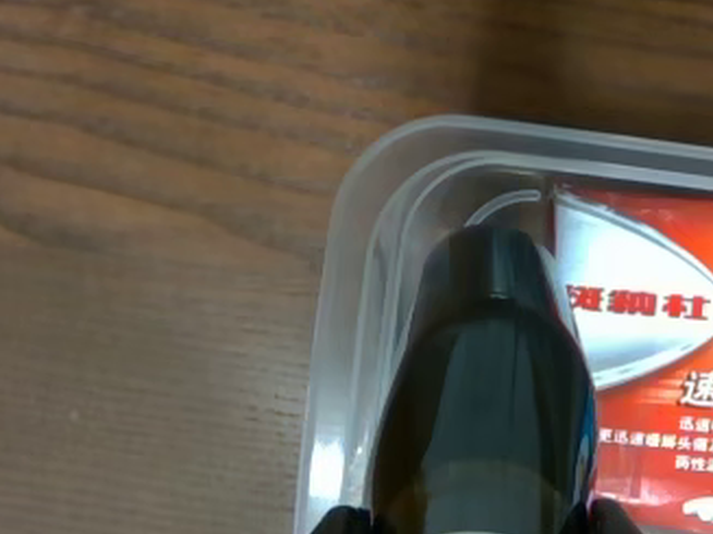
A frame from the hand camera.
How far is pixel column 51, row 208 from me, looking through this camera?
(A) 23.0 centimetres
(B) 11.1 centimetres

A

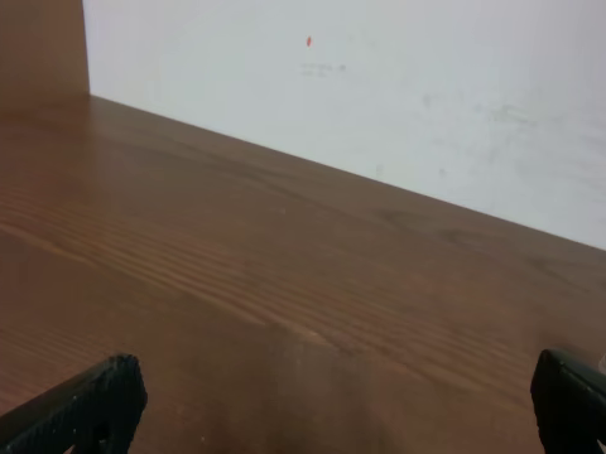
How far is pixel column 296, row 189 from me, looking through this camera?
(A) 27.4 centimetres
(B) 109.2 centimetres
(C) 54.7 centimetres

C

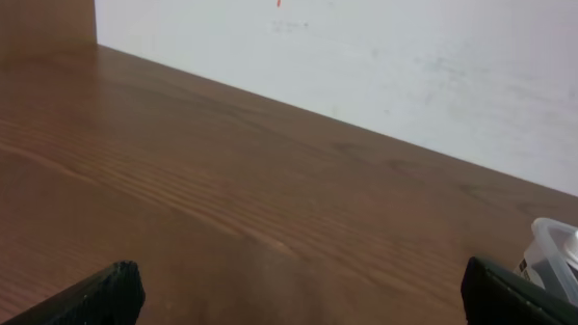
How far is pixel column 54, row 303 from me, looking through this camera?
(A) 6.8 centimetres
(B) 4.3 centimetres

A

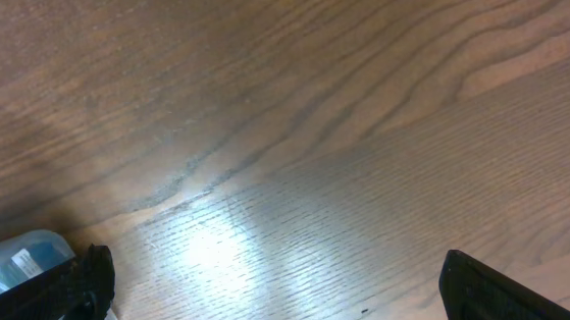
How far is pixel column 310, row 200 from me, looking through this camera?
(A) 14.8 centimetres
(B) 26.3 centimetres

B

